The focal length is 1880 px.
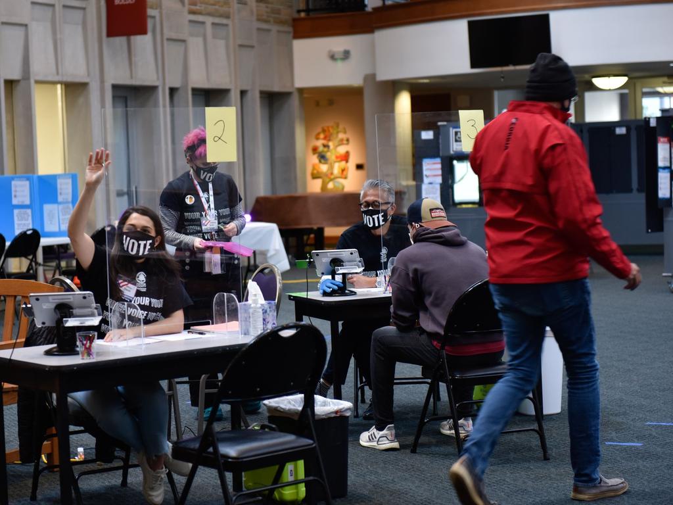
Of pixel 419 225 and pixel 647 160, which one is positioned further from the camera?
pixel 647 160

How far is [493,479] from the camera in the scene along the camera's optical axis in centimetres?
761

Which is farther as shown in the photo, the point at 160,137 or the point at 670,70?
the point at 670,70

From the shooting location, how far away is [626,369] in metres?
11.7

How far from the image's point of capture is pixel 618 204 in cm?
2558

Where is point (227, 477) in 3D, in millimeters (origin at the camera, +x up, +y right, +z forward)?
(-952, -464, 7956)

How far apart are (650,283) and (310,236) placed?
11.4 m

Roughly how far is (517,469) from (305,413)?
161 centimetres

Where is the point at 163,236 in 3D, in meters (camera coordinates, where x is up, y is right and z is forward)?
(0.06, -0.68, 7.36)

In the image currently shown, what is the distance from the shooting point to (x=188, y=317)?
7604 mm

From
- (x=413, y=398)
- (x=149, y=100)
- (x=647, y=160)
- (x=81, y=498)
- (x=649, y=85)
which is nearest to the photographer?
(x=81, y=498)

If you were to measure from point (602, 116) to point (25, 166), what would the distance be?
12.4m

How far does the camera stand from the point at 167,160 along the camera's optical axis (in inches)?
319

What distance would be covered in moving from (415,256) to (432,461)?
901mm

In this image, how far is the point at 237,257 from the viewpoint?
7.89m

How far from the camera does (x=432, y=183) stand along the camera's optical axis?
12265mm

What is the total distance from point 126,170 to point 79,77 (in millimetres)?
14938

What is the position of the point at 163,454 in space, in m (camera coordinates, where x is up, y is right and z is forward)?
(-0.75, -0.64, 6.94)

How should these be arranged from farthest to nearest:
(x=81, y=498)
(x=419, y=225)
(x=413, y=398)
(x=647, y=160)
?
(x=647, y=160)
(x=413, y=398)
(x=419, y=225)
(x=81, y=498)

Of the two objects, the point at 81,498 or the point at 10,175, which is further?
the point at 10,175

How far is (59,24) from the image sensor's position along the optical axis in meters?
21.8

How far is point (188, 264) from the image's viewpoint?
7719mm

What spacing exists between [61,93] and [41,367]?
17011mm
